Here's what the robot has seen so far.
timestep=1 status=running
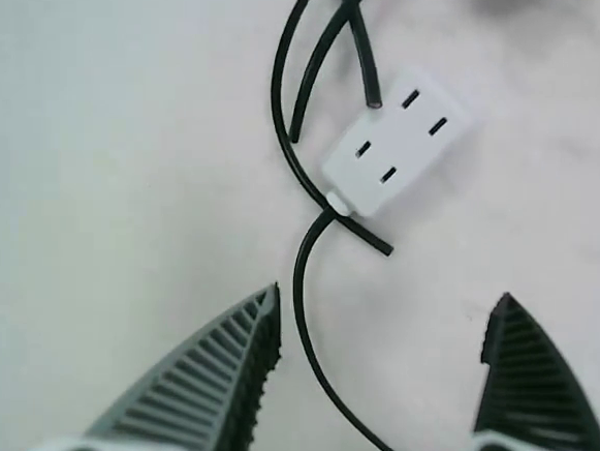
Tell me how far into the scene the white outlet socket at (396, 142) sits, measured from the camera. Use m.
0.159m.

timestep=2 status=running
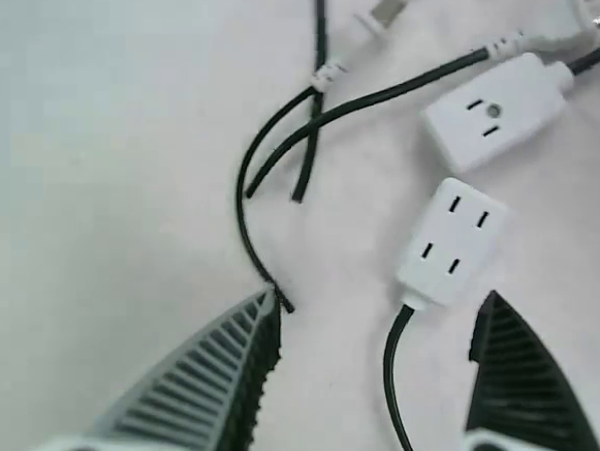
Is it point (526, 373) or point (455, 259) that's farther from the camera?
Point (455, 259).

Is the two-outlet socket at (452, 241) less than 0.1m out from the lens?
No.

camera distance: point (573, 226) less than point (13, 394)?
Yes.

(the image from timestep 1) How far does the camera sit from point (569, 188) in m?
0.150m.

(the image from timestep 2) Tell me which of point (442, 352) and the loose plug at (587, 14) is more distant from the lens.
Point (442, 352).

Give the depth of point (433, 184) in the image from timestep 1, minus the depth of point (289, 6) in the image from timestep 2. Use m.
-0.051m.

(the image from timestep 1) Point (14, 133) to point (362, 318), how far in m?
0.204m.

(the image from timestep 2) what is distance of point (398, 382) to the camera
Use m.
0.211m.

